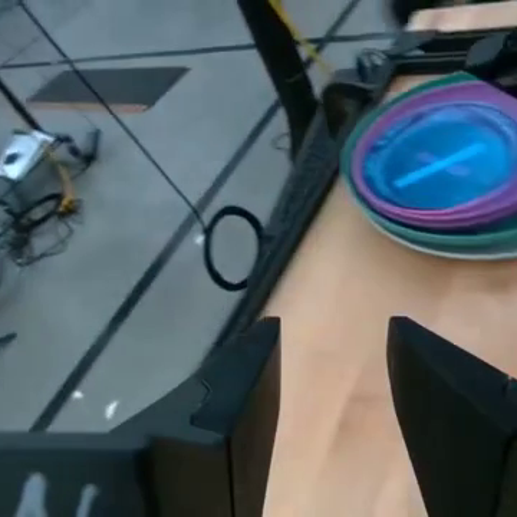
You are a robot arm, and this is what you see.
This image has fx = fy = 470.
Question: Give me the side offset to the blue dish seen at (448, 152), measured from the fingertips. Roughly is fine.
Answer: 5 inches to the right.

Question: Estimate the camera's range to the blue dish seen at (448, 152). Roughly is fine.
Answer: Approx. 18 inches.

